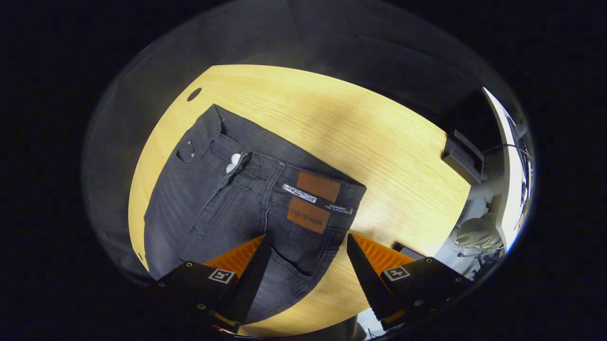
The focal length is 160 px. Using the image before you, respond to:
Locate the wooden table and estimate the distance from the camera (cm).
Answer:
(361, 133), 17.4 cm

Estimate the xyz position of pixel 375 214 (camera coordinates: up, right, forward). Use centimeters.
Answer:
(-4.9, 7.6, 14.5)

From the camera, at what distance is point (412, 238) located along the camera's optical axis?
0.420 ft

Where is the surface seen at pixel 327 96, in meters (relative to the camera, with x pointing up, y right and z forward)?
(0.132, 0.034, 0.198)

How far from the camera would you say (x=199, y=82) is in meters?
0.320

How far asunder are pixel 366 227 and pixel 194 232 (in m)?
0.227

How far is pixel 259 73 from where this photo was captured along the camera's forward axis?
0.833ft

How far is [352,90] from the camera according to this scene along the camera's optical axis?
196 millimetres

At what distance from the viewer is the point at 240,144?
0.604 feet

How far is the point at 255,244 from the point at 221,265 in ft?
0.144

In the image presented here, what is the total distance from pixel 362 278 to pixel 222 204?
17.2cm

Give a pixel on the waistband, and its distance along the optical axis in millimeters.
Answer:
(285, 175), 161 millimeters

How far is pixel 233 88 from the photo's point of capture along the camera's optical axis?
252 mm

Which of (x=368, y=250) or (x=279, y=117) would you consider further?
(x=279, y=117)

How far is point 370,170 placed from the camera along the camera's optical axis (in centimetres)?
15.9

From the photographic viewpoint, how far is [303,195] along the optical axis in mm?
151

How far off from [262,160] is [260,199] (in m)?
0.050

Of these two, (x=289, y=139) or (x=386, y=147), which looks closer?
(x=386, y=147)

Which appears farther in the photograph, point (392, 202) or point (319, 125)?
point (319, 125)

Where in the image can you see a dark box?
[462, 156]
